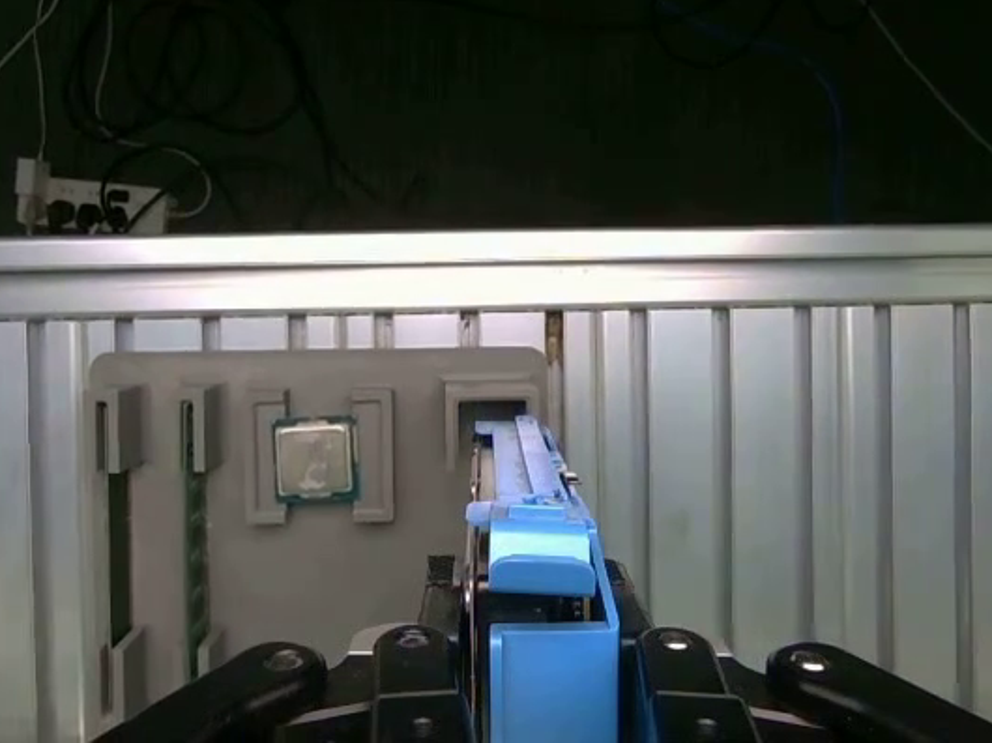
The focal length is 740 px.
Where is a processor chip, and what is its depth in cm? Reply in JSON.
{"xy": [313, 459], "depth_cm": 32.5}
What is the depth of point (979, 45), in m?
1.22
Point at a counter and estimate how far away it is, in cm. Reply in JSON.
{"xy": [822, 465], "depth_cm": 35.6}
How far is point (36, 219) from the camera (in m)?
1.13
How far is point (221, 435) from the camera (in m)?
0.33
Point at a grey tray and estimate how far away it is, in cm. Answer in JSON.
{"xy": [319, 584], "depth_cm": 33.8}
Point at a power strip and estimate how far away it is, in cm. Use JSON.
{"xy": [94, 203], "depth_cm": 114.5}
